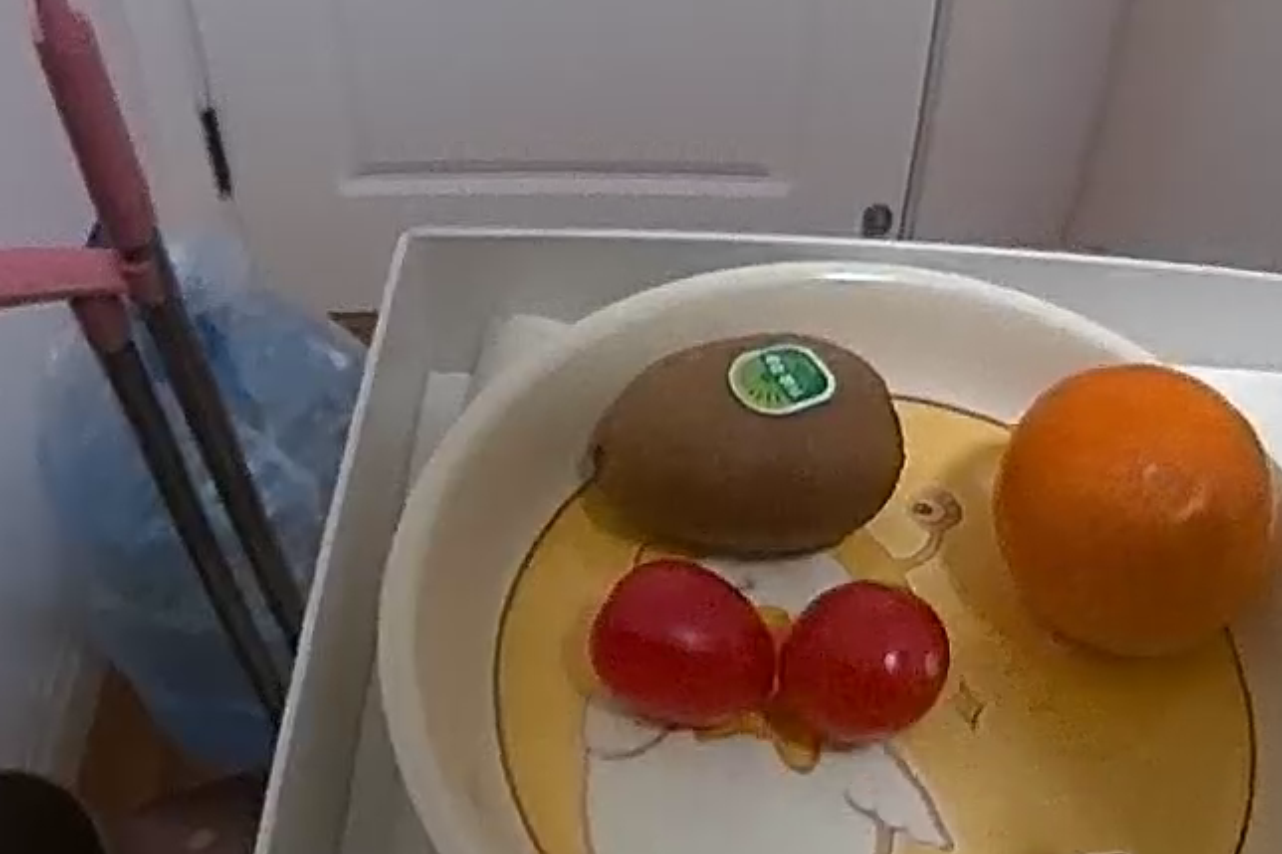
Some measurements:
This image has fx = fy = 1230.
Query: Against the large orange at pixel (1135,498), is the kiwi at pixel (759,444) positioned right or left in this shot?
Result: left
Query: Is the kiwi over 32 mm wide? Answer yes or no.
Result: Yes.
